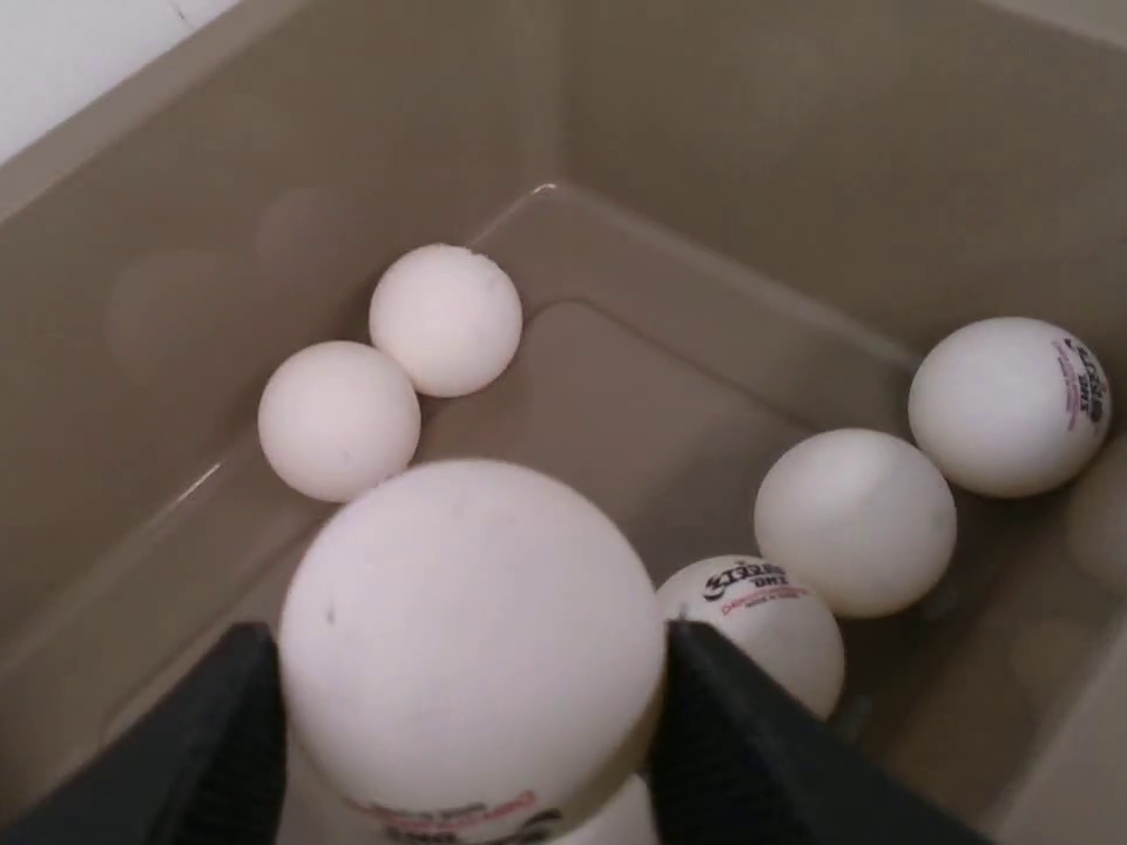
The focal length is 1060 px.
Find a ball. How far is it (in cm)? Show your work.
Position in the image: (1011, 406)
Edges: (942, 468), (1081, 342)
Size in the image = √((1081 − 942)² + (468 − 342)²) = 188 px
Physical size ≈ 4.0 cm
Distance from the camera = focal length × physical size ÷ size in the image = 1060 × 4.0 ÷ 188 = 22.6 cm
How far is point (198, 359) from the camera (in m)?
0.284
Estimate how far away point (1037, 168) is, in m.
0.227
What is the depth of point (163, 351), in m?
0.274
